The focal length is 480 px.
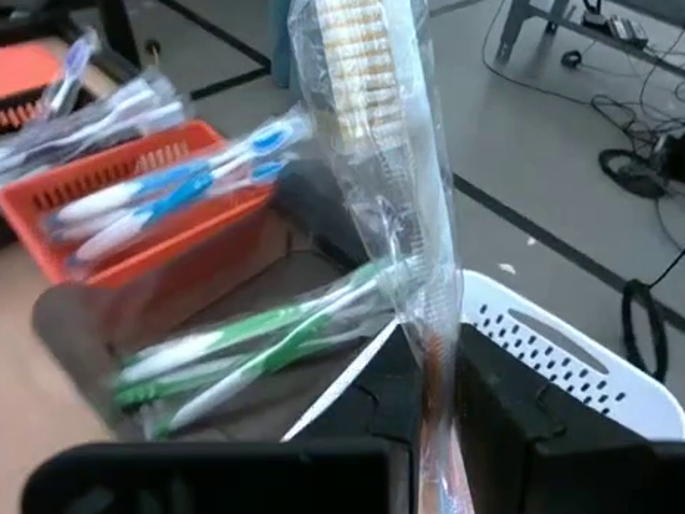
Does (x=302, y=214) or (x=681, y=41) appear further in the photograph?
(x=681, y=41)

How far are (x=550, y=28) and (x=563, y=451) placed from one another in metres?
3.334

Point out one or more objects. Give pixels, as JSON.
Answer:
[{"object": "shiny clear wrapper", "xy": [360, 83]}]

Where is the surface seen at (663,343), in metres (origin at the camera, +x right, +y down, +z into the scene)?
(0.959, 0.260, 1.333)

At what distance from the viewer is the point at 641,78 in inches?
100.73

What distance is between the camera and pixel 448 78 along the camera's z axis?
92.39 inches

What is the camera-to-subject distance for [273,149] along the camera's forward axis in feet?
1.112

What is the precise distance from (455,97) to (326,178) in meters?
2.098

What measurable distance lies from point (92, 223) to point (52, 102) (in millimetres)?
142

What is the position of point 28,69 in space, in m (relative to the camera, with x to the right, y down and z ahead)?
(-0.327, -0.196, 0.527)

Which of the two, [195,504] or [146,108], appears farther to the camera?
[146,108]

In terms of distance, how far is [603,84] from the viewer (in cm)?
246.6

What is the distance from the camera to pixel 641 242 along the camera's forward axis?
1.672m

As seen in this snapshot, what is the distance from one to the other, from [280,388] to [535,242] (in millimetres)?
1515

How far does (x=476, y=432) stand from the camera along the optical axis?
77 mm

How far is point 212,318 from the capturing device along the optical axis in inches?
13.48

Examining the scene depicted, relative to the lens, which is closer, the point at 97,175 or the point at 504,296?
the point at 504,296

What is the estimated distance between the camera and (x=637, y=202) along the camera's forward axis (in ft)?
6.009
